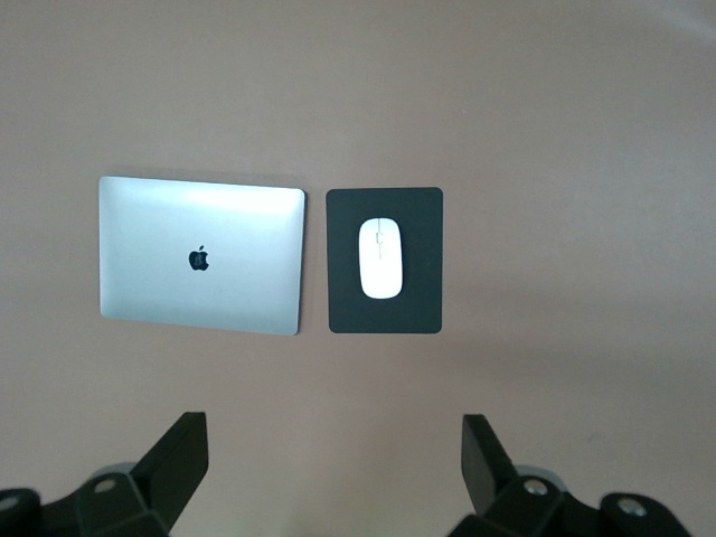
Q1. What is the larger object in real life, the white mouse or the laptop?
A) the white mouse B) the laptop
A1. B

Q2. In the photo, is the white mouse further right or further left than the laptop?
A) left B) right
A2. B

